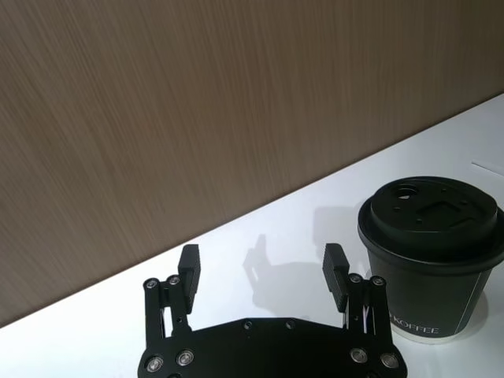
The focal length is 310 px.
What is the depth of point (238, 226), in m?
0.409
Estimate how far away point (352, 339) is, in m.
0.111
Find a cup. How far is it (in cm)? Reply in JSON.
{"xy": [429, 260], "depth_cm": 17.8}
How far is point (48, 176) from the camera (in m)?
0.309
